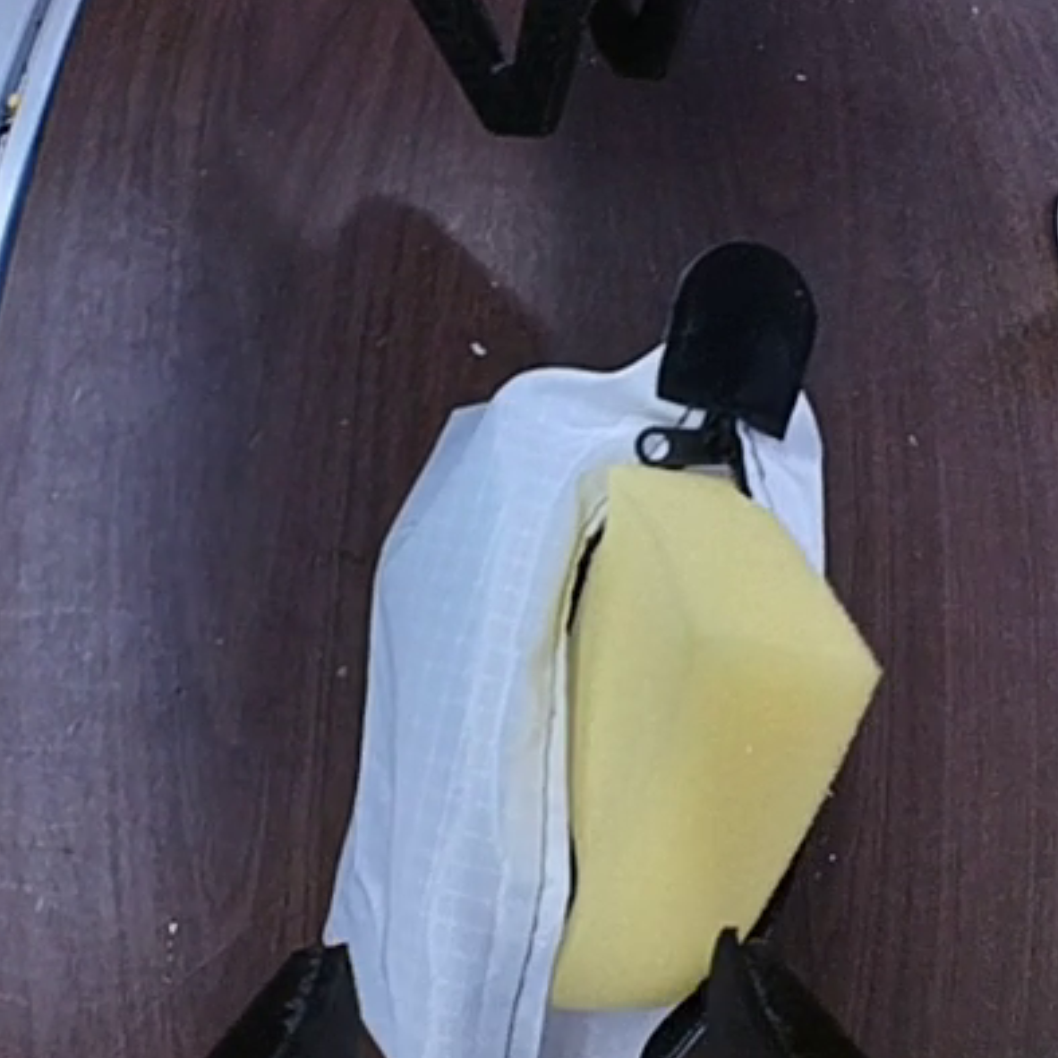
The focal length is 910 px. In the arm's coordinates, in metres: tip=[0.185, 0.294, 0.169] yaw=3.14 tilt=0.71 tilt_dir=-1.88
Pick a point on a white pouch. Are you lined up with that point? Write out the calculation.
White pouch: pixel (455, 871)
Spot straight below the gripper: (449, 903)
Offset right in the picture ≈ 0.001 m
Offset up in the picture ≈ 0.005 m
Picture right, in the arm's axes = (cos(yaw), sin(yaw)) = (cos(3.14), sin(3.14)) = (-1.000, 0.002)
Picture up, in the arm's axes = (-sin(yaw), cos(yaw)) = (-0.002, -1.000)
Move = offset right * picture right + offset up * picture up = 0.001 * (-1.000, 0.002) + 0.005 * (-0.002, -1.000) = (-0.001, -0.005) m
Goal = tip + move = (0.185, 0.294) + (-0.001, -0.005) = (0.184, 0.289) m
Length of the move = sqrt((-0.001)^2 + (-0.005)^2) = 0.005 m
Lined up (within 0.02 m)? 0.005 < 0.02, so yes
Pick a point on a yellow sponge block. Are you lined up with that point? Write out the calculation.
Yellow sponge block: pixel (723, 669)
Spot straight below the gripper: (449, 903)
Offset right in the picture ≈ 0.033 m
Offset up in the picture ≈ 0.037 m
Picture right, in the arm's axes = (cos(yaw), sin(yaw)) = (cos(3.14), sin(3.14)) = (-1.000, 0.002)
Picture up, in the arm's axes = (-sin(yaw), cos(yaw)) = (-0.002, -1.000)
Move = offset right * picture right + offset up * picture up = 0.033 * (-1.000, 0.002) + 0.037 * (-0.002, -1.000) = (-0.033, -0.037) m
Goal = tip + move = (0.185, 0.294) + (-0.033, -0.037) = (0.152, 0.257) m
Length of the move = sqrt((-0.033)^2 + (-0.037)^2) = 0.050 m
Lined up (within 0.02 m)? 0.050 >= 0.02, so no
